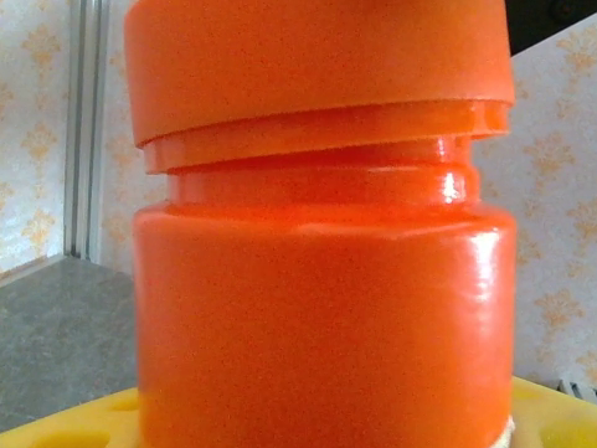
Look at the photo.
> which is nearer, the cap @ <322, 35> or the spot at pixel <118, 267>
the cap @ <322, 35>
> What depth does the camera see the spot at pixel <65, 20> at? Round it.
Approximately 66 cm.
> What's the range from the camera to the spot at pixel <547, 91>? Round it.
55 cm from the camera.
> Determine the distance from the cap @ <322, 35> to the spot at pixel <529, 76>. Round it.
approx 59 cm
> Determine the distance from the spot at pixel <397, 4> to the spot at pixel <109, 180>. Round it.
Close to 76 cm.
> Need depth of the spot at pixel <529, 76> from the camera. Round it.
The spot at pixel <529, 76> sits about 55 cm away.
